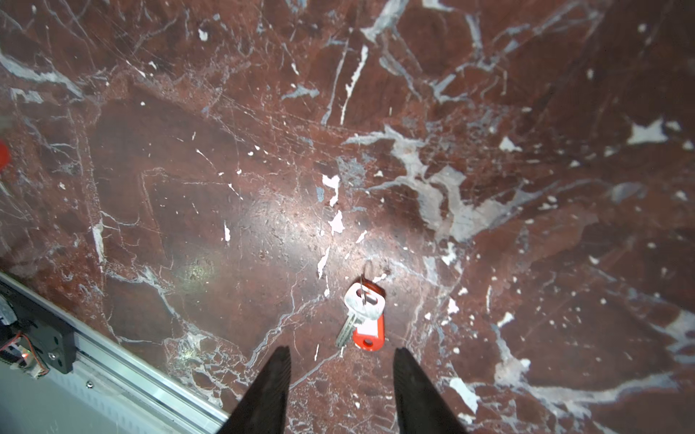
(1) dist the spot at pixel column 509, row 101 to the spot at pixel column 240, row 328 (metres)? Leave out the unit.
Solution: 0.225
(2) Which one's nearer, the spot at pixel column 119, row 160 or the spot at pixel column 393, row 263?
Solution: spot at pixel column 393, row 263
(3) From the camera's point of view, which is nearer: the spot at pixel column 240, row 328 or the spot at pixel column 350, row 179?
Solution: spot at pixel column 350, row 179
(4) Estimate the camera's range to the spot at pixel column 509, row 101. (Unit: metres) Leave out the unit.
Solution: 0.110
